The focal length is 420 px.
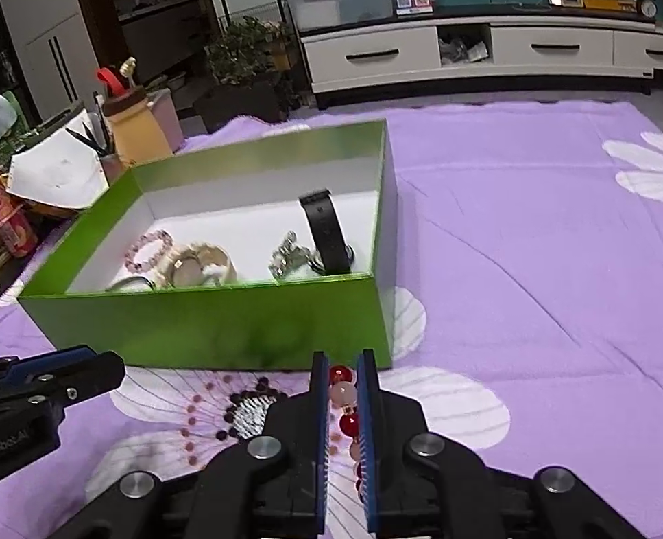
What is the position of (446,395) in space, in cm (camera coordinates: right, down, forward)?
(6.3, 6.9, 21.9)

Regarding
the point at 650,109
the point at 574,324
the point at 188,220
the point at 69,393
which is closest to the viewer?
the point at 69,393

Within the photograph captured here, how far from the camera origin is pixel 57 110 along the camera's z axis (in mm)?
2453

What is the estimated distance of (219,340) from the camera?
241 mm

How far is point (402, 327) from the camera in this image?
0.865 feet

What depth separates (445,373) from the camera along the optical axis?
23.0 centimetres

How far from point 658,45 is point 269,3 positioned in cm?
195.7

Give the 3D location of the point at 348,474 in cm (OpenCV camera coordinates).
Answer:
(0.8, 10.3, 19.6)

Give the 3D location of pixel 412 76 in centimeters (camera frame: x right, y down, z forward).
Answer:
(35.8, -86.0, 172.5)

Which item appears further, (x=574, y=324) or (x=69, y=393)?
(x=574, y=324)

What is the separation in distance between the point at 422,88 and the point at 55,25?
241.0cm

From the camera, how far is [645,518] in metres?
0.131

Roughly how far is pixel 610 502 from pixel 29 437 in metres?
0.240

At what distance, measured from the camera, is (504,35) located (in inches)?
59.35

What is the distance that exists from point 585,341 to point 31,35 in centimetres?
337.1

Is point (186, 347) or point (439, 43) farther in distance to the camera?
point (439, 43)

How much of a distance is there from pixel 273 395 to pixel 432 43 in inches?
70.19

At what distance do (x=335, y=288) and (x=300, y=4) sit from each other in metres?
1.838

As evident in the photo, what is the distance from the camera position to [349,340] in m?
0.223

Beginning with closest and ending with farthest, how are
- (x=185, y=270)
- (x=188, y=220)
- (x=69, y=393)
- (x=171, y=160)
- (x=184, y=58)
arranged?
(x=69, y=393) → (x=185, y=270) → (x=171, y=160) → (x=188, y=220) → (x=184, y=58)

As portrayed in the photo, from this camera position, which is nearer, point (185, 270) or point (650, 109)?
point (185, 270)

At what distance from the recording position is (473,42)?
165.6 centimetres

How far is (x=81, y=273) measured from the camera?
334 millimetres
